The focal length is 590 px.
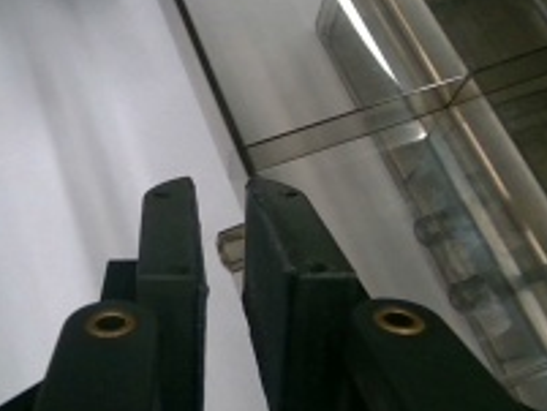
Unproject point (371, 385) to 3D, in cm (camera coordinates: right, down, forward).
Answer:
(1.0, 2.0, 6.8)

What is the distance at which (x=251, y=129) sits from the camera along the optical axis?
9.78 inches

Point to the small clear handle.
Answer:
(227, 251)

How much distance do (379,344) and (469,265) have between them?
15.5cm

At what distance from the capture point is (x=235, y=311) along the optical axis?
0.220 metres

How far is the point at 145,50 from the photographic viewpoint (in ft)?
0.836

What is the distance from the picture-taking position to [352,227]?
239 millimetres

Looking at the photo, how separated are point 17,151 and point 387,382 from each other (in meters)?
0.206

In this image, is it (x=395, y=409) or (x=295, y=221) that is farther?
(x=295, y=221)

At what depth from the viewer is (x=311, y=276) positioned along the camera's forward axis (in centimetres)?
7.7

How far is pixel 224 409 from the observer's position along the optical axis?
20.7 cm

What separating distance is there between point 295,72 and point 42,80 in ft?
0.362

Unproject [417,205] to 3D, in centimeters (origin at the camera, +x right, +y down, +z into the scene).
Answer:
(5.3, 0.0, 23.8)

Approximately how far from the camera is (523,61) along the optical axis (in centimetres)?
16.8

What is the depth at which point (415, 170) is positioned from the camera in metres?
0.233

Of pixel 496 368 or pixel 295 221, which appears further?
pixel 496 368

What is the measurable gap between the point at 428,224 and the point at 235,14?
0.125 meters

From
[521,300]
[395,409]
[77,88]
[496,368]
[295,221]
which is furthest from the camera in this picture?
[77,88]
